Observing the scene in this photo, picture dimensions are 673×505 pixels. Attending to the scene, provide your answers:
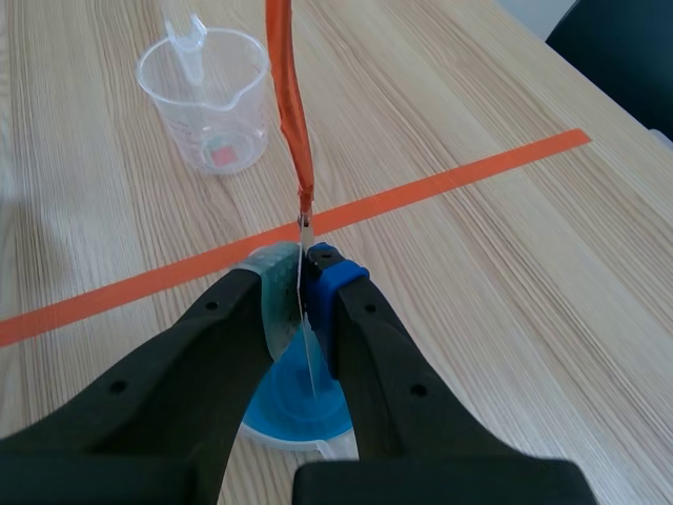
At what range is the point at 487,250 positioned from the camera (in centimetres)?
32.3

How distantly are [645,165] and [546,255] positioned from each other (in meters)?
0.153

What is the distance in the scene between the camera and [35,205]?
334mm

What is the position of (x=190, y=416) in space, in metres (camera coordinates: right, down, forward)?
(-0.028, 0.031, 0.075)

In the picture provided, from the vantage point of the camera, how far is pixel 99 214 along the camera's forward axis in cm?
33.2

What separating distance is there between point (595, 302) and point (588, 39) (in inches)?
14.60

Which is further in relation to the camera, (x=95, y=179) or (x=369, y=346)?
(x=95, y=179)

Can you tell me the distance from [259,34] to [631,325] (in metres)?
0.461

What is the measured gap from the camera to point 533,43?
0.469m

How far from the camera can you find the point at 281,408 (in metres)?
0.251

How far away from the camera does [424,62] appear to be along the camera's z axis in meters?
0.446

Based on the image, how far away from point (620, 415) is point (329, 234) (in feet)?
0.765

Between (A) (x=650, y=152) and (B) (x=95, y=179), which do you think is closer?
(B) (x=95, y=179)

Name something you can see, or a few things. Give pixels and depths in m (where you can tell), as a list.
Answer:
- blue cup (297,408): 0.251 m
- thin plate (311,358)

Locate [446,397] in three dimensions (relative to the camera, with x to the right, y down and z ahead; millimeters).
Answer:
(16, 23, 65)

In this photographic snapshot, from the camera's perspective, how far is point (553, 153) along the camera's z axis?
37.9 cm

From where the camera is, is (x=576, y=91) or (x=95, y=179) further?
(x=576, y=91)

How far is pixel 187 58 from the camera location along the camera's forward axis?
0.325m
